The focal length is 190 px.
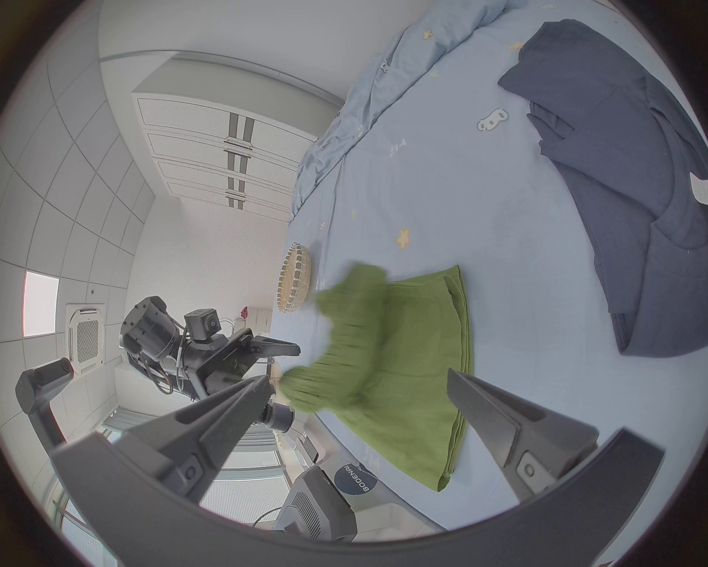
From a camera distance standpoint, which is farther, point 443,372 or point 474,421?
point 443,372

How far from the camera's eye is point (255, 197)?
1926mm

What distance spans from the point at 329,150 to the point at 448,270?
2.529ft

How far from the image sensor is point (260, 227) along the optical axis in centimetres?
267.4

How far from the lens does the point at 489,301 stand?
181mm

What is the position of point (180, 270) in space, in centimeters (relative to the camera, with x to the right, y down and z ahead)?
(-283.5, -24.2, 247.2)

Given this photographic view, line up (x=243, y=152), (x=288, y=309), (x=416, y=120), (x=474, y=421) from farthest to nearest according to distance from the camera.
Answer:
(x=243, y=152), (x=288, y=309), (x=416, y=120), (x=474, y=421)

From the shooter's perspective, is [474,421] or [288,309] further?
[288,309]

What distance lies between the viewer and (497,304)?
17.2 cm

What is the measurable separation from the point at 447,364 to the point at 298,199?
117.4 cm

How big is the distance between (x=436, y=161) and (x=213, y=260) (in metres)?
3.418

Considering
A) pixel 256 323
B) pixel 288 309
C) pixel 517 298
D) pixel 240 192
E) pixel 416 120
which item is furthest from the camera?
pixel 256 323

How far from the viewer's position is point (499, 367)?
0.155 metres

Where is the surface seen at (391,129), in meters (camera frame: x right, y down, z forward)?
(0.101, -0.401, 0.408)

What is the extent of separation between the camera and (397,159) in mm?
366

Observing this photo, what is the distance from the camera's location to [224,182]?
5.340 ft

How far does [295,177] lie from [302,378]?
1826mm

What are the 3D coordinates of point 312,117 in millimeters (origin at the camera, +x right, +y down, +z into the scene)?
(-299, -1245, 1126)

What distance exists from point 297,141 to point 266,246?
2.035 meters

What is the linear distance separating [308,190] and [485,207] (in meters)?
0.970

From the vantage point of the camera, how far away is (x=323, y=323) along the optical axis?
523 millimetres

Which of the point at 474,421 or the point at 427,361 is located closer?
the point at 474,421

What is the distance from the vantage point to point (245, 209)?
86.86 inches
